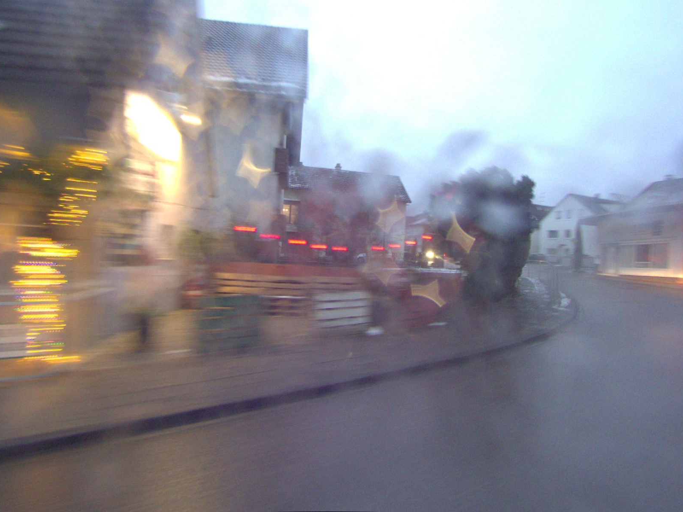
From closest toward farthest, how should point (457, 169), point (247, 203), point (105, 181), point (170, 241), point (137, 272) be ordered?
point (105, 181) < point (137, 272) < point (170, 241) < point (457, 169) < point (247, 203)

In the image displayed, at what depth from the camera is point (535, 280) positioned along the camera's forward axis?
19.9m

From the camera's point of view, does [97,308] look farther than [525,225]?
No

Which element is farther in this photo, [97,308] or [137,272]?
[137,272]

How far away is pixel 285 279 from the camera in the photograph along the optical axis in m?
10.4

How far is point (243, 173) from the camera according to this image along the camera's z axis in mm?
17804

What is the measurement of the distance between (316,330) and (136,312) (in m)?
3.05

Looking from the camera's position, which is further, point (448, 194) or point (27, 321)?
point (448, 194)

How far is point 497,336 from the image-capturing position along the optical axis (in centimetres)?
843

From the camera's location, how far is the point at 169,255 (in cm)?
928

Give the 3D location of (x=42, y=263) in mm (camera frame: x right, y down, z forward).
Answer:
(-3670, 82, 5062)

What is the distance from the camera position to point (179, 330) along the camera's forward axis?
763 centimetres

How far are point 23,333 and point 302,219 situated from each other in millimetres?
10920

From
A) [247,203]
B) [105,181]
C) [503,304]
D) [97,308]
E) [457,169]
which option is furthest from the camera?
[247,203]

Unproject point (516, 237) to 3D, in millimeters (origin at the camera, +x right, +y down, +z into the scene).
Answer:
(4638, -457, 11317)

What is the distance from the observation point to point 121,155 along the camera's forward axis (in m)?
6.29

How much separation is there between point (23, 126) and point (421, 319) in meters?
7.91

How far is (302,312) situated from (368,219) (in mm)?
6645

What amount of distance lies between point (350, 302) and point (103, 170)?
186 inches

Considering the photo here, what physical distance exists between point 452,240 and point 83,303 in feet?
31.9

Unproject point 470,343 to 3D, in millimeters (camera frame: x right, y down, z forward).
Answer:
(2376, 1550, 7834)

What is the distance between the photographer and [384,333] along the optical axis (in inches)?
331

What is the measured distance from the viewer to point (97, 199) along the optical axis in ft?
18.1
